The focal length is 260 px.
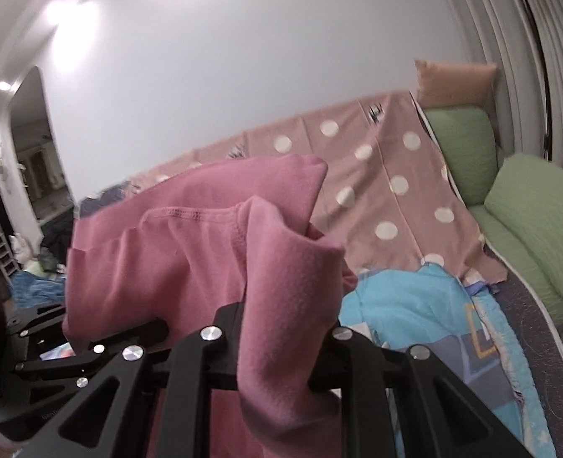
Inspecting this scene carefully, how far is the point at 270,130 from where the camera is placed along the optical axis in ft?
3.31

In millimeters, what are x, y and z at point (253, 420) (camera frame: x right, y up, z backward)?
(-9, -64, -68)

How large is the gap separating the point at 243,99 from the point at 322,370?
116.6cm

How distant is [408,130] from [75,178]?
2.12 meters

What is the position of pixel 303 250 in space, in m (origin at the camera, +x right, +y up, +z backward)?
(0.006, -0.006, -0.073)

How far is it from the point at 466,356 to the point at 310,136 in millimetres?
883

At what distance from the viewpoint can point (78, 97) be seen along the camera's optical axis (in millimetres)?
1178

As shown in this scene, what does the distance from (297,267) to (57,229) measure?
5.359 feet

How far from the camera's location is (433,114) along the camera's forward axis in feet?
2.67

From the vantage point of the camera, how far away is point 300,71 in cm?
96.4

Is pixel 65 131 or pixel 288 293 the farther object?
pixel 65 131

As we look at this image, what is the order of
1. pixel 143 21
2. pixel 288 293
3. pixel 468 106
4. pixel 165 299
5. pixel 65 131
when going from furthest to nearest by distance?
pixel 65 131
pixel 143 21
pixel 468 106
pixel 165 299
pixel 288 293

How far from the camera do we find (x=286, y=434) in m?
0.07

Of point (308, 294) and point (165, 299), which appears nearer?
point (308, 294)

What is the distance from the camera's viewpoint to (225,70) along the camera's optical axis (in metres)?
1.01

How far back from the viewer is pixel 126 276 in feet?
0.50

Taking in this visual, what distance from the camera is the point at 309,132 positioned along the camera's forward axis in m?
0.95

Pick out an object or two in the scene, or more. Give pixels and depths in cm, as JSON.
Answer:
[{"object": "brown dotted sheet", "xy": [380, 170], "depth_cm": 82.9}, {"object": "blue bedspread", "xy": [420, 308], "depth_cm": 43.0}]
